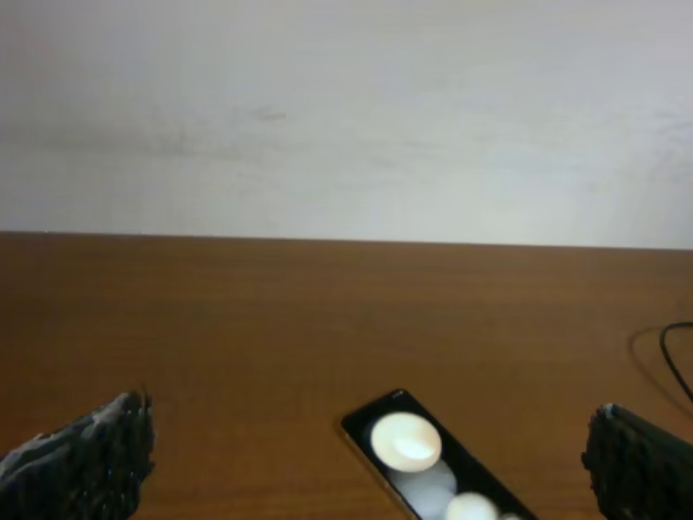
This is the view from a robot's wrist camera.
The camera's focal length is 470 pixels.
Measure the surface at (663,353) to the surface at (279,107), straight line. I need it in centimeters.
About 52.6 centimeters apart.

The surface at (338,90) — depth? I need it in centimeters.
57.4 centimeters.

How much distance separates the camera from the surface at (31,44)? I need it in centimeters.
The camera is 53.7 centimeters from the surface at (31,44).

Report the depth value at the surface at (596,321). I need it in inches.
Its depth is about 21.1 inches.

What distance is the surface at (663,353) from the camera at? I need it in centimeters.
48.7 centimeters, roughly.

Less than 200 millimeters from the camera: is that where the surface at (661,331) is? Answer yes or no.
No.

